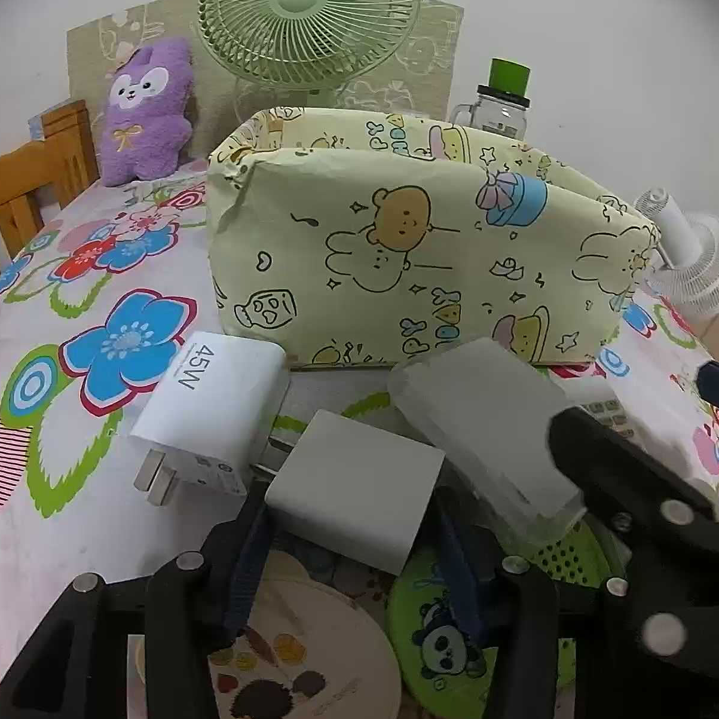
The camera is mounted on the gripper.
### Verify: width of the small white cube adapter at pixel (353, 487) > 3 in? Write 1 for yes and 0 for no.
0

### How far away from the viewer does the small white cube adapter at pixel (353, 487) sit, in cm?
Around 10.2 cm.

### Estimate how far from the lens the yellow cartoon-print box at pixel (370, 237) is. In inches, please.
4.5 in.

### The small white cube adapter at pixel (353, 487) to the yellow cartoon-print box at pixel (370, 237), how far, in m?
approx 0.079 m

